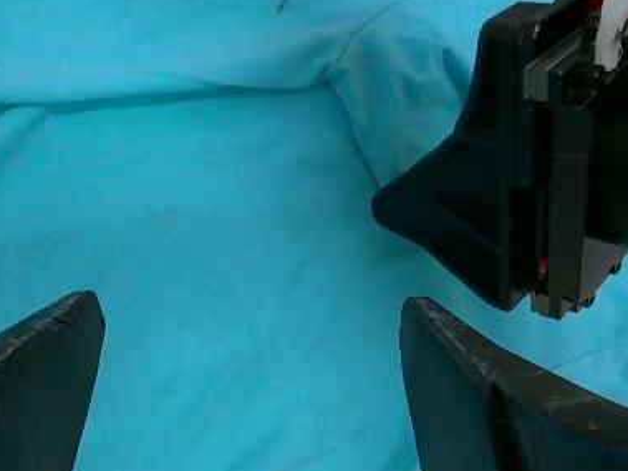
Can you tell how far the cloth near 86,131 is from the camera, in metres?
0.244 m

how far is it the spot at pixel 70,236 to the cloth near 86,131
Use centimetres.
4.1 cm

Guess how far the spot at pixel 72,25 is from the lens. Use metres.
0.242 m

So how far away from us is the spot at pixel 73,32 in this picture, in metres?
0.241 m

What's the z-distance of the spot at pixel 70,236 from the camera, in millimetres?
236 mm

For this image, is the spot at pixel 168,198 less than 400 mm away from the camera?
Yes

